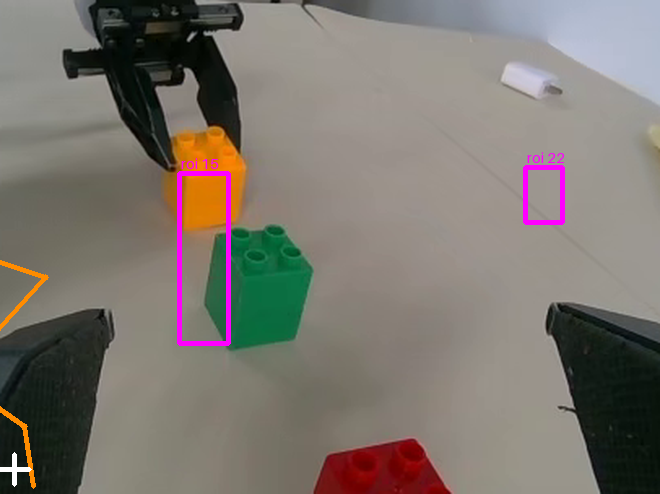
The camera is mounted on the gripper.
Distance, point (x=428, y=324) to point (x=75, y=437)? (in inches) Roughly 9.5 inches.
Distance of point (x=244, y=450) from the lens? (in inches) Roughly 8.8 inches.
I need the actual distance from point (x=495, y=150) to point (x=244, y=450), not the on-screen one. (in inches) Roughly 15.2 inches.
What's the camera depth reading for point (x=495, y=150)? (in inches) Roughly 21.1 inches.
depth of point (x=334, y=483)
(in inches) Roughly 7.2 inches.
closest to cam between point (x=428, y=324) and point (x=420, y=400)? Point (x=420, y=400).
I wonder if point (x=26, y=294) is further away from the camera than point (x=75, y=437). Yes.
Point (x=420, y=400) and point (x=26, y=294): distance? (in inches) Roughly 6.7 inches.
